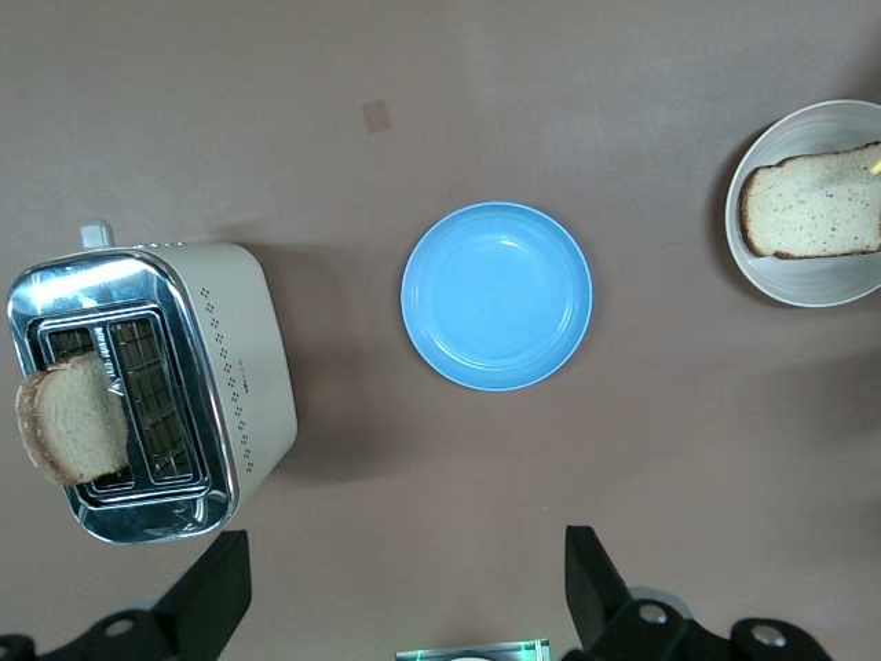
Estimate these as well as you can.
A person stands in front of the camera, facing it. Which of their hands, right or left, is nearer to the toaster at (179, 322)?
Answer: right
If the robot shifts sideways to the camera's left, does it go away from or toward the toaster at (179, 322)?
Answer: toward
